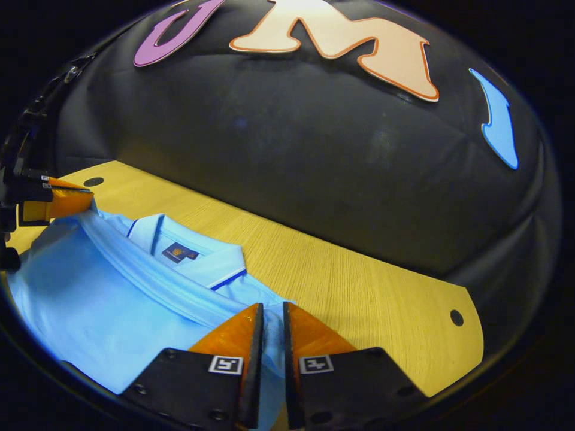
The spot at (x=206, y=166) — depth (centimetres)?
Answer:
33.0 centimetres, roughly.
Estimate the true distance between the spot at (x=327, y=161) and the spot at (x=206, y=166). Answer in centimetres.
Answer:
Approximately 22.1 centimetres.
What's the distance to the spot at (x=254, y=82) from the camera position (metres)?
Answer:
0.239 metres, roughly.
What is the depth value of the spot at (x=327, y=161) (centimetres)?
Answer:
That's 29.3 centimetres.
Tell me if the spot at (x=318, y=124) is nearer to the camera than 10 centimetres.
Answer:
No.
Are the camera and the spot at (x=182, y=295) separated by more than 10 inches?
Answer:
No.
